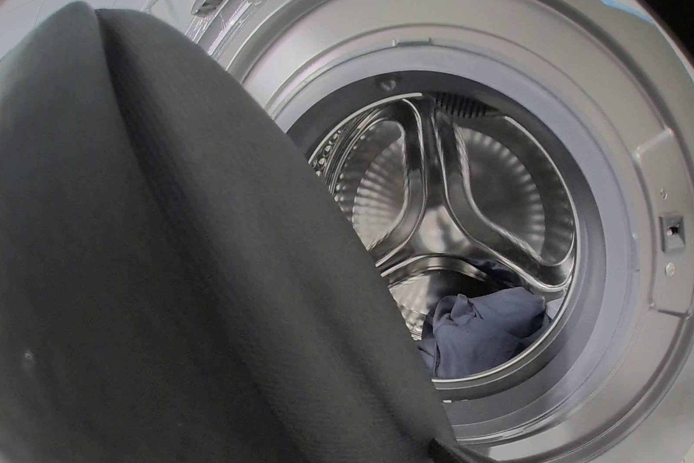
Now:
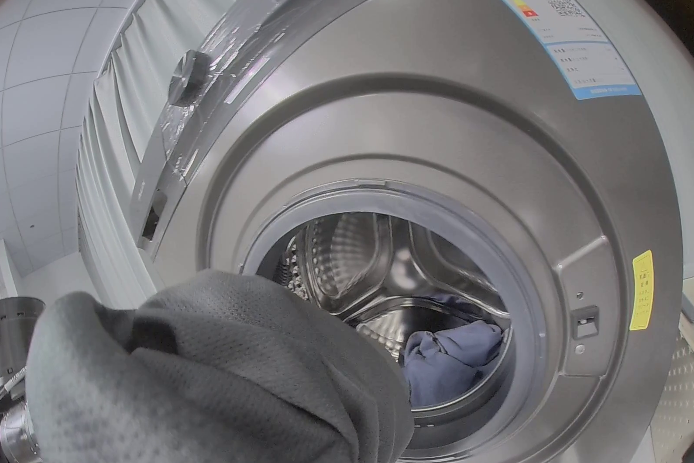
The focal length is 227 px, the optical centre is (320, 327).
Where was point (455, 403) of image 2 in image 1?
[497, 372]
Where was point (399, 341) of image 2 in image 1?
[424, 314]
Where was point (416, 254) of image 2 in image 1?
[450, 205]
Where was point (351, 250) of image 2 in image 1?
[377, 205]
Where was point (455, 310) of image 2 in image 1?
[490, 278]
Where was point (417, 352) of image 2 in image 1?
[447, 318]
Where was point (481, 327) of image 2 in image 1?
[522, 292]
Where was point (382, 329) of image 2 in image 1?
[407, 299]
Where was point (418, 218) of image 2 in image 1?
[472, 72]
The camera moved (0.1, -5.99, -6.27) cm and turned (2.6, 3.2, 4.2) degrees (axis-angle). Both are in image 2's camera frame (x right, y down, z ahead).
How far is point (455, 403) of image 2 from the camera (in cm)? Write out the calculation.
Match in image 1: (497, 372)
Lens distortion: too large to triangulate
Depth by eye ≈ 27.0 cm
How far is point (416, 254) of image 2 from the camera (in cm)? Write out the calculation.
Match in image 1: (450, 205)
Lens distortion: too large to triangulate
Depth by eye ≈ 39.9 cm
